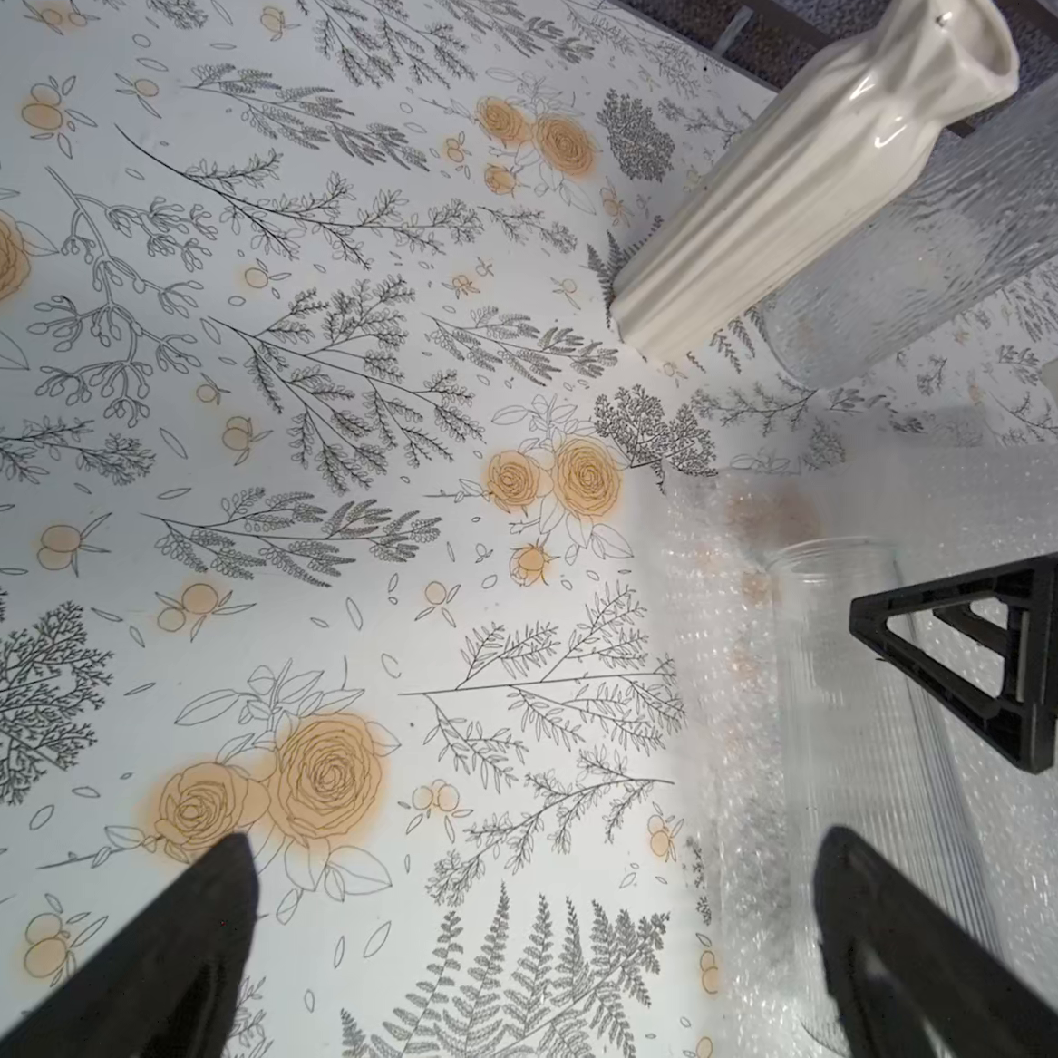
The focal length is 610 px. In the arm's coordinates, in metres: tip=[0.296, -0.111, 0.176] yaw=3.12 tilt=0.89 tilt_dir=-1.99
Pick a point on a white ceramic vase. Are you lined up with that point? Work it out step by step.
White ceramic vase: at (780, 207)
Where the gripper would land, going straight down: (343, 785)
Offset right in the picture ≈ 0.131 m
Offset up in the picture ≈ 0.206 m
Picture right, in the arm's axes = (cos(yaw), sin(yaw)) = (cos(3.12), sin(3.12)) = (-1.000, 0.022)
Picture up, in the arm's axes = (-sin(yaw), cos(yaw)) = (-0.022, -1.000)
Move = offset right × picture right + offset up × picture up = 0.131 × (-1.000, 0.022) + 0.206 × (-0.022, -1.000) = (-0.136, -0.203) m
New position = tip + move = (0.296, -0.111) + (-0.136, -0.203) = (0.160, -0.314) m
Length of the move = √((-0.136)² + (-0.203)²) = 0.244 m
Lined up (within 0.02 m)? 0.244 ≥ 0.02, so no
